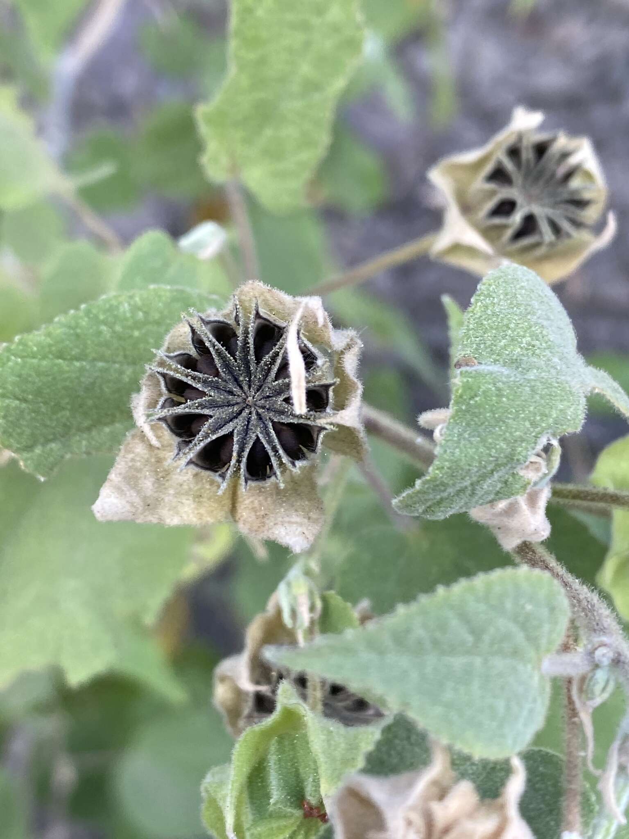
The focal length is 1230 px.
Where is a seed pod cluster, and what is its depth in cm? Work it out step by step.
Location: (264, 681)
Edge pixels: (219, 665), (381, 715)
Size in pixels = √((381 − 219)² + (715 − 665)²) = 170 px
True size ≈ 1.5 cm
Distance from the camera = focal length × true size ÷ size in pixels = 1230 × 1.5 ÷ 170 = 10.9 cm
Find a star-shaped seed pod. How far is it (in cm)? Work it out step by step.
Location: (240, 420)
Edge pixels: (147, 521), (330, 325)
Size in pixels = √((330 − 147)² + (521 − 325)²) = 268 px
True size ≈ 2.1 cm
Distance from the camera = focal length × true size ÷ size in pixels = 1230 × 2.1 ÷ 268 = 9.6 cm
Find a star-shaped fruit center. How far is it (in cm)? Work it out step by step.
Location: (241, 399)
Edge pixels: (189, 327), (304, 461)
Size in pixels = √((304 − 189)² + (461 − 327)²) = 177 px
True size ≈ 1.4 cm
Distance from the camera = focal length × true size ÷ size in pixels = 1230 × 1.4 ÷ 177 = 9.7 cm
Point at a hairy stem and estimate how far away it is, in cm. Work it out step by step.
Location: (377, 265)
Edge pixels: (312, 293), (436, 236)
Size in pixels = √((436 − 312)² + (293 − 236)²) = 136 px
True size ≈ 1.5 cm
Distance from the camera = focal length × true size ÷ size in pixels = 1230 × 1.5 ÷ 136 = 13.6 cm
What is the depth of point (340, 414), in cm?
9.0
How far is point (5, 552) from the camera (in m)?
0.129
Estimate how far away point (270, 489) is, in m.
0.095
